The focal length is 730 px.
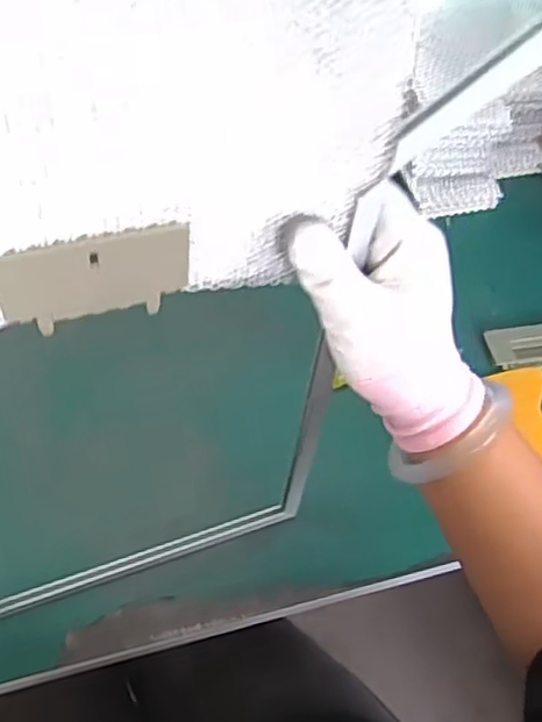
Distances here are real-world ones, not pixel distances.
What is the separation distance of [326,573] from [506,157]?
1.748 feet

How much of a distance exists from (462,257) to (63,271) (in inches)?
22.95

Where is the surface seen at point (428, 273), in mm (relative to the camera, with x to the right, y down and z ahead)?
(76, -39, 371)

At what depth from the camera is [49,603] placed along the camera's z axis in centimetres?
53.5

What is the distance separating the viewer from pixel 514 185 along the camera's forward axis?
2.834ft

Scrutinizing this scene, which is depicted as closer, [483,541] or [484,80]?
[484,80]

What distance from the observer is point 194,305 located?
726 mm

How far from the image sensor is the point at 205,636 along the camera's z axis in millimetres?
528

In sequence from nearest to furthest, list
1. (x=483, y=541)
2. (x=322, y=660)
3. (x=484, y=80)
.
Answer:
(x=484, y=80) → (x=483, y=541) → (x=322, y=660)

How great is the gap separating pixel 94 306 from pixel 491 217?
593 millimetres

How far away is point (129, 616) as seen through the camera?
537mm

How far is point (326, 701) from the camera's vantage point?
25.87 inches

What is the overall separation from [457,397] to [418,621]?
95.9 centimetres

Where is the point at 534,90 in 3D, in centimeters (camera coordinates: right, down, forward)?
(27.3, -27.1, 83.1)

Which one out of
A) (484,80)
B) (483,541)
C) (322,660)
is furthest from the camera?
(322,660)

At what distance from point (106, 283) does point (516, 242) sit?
1.965 feet

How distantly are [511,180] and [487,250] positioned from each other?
0.323 ft

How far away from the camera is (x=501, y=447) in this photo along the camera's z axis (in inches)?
15.76

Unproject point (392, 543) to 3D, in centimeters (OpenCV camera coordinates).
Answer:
(9.6, 14.8, 56.7)

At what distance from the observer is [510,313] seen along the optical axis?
2.487 ft

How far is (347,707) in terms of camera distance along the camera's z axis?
656mm
